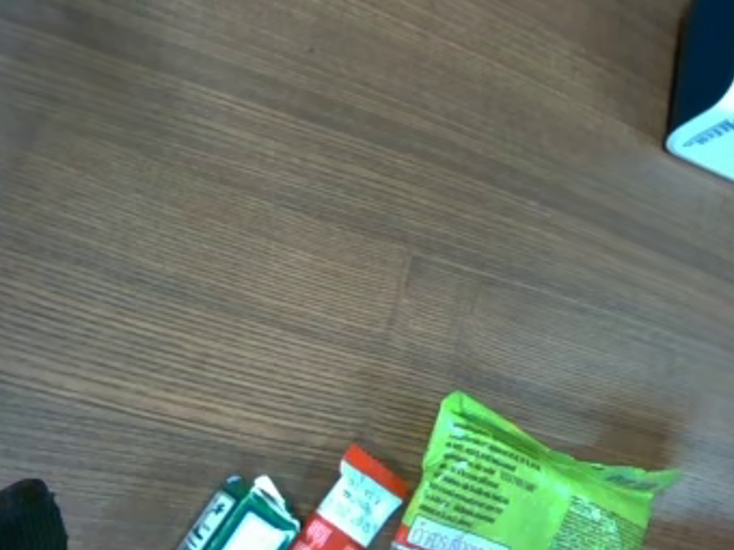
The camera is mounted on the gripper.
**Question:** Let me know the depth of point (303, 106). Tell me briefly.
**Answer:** Maybe 0.317 meters.

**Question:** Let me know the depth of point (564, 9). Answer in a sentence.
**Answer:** It's about 0.381 meters away.

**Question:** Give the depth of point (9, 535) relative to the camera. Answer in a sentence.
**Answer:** That's 0.087 meters.

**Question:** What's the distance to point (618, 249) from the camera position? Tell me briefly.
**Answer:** 0.374 meters or so.

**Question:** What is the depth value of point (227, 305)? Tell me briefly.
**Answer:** Approximately 0.294 meters.

